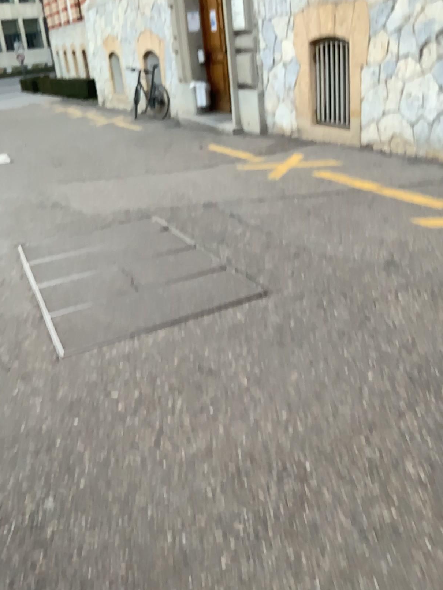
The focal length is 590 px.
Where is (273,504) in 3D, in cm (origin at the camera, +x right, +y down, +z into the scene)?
(16, 64, 181)

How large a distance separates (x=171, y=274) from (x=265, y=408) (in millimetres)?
1621

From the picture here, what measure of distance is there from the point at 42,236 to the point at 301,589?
392 centimetres

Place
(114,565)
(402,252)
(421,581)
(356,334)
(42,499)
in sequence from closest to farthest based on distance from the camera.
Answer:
1. (421,581)
2. (114,565)
3. (42,499)
4. (356,334)
5. (402,252)

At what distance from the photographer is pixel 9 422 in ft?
8.03

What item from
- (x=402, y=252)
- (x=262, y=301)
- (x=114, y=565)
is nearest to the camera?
(x=114, y=565)

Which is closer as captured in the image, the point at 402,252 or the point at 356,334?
the point at 356,334

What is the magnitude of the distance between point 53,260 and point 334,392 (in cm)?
261

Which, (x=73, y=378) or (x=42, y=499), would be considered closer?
(x=42, y=499)

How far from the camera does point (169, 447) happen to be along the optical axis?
214 centimetres

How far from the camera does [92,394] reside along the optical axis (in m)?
2.54

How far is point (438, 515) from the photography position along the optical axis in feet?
5.50

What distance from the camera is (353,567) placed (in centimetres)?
157

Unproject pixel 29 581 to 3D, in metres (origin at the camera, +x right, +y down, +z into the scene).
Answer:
(-0.54, 0.80, 1.70)

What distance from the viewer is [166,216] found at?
4.93 m

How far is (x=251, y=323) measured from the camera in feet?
9.63

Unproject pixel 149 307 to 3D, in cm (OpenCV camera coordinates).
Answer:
(-40, 7, 329)

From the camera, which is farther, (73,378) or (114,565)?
(73,378)

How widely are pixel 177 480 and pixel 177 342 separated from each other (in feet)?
3.16

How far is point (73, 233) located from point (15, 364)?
2.10 meters

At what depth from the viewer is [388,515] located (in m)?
1.70

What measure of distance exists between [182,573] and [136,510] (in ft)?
1.00

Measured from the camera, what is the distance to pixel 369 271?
333cm
